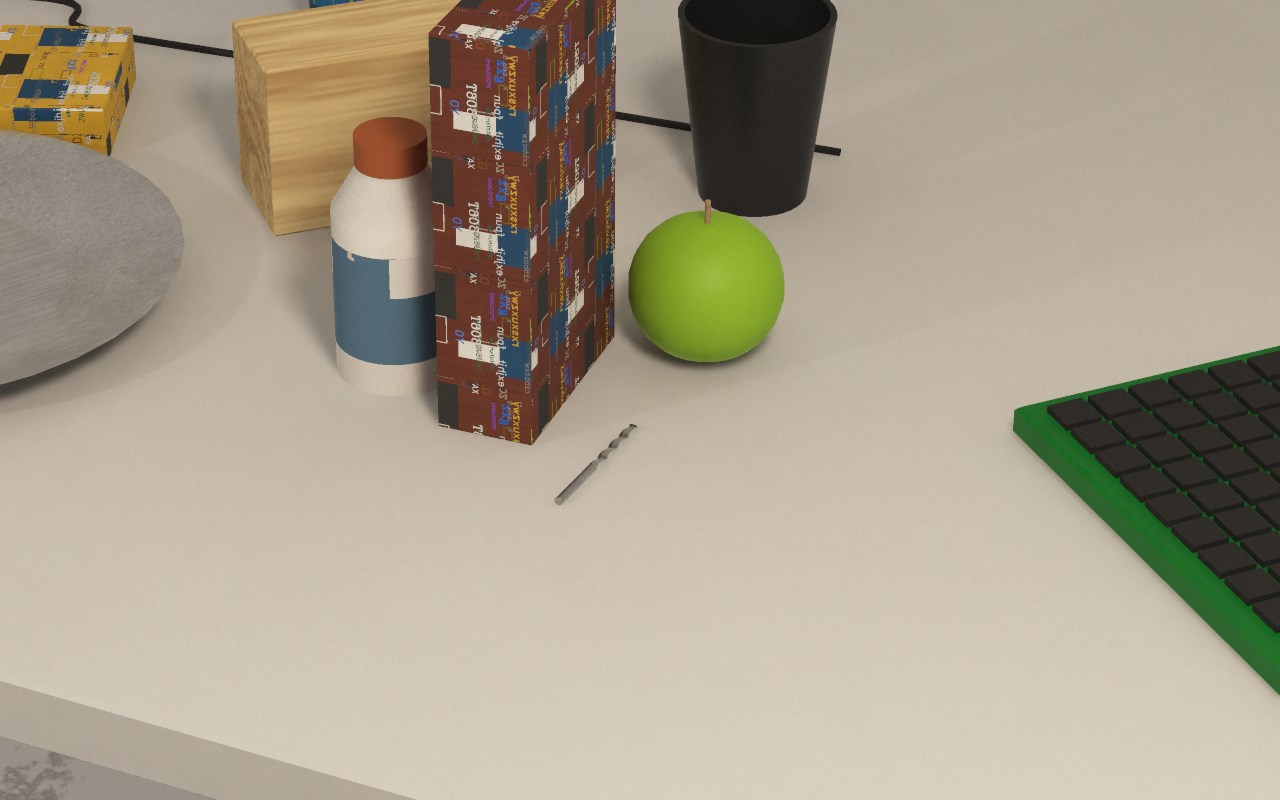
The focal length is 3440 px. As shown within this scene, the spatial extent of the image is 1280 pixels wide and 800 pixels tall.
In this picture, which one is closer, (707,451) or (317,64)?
(707,451)

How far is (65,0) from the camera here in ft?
5.715

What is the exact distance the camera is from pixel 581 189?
1388 millimetres

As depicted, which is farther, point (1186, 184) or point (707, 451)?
point (1186, 184)

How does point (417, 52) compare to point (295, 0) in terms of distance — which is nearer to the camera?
point (417, 52)

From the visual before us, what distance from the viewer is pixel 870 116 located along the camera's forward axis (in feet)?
5.401

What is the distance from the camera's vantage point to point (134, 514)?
53.04 inches

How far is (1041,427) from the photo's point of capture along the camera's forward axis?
1.382 m

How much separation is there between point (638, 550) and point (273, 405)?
0.183 meters

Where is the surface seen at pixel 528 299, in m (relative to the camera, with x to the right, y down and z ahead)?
(-0.044, -0.040, 1.356)

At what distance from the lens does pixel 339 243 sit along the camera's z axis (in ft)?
4.590

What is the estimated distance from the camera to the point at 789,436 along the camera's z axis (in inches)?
55.13

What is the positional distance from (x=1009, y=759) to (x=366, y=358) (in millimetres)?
346

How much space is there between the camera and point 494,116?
1.319 metres

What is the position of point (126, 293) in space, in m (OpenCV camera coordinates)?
(-0.219, -0.045, 1.466)

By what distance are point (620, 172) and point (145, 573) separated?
37.6 cm

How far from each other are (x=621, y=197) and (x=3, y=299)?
0.286m

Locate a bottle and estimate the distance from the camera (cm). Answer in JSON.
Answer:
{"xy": [385, 262], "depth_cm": 139.1}
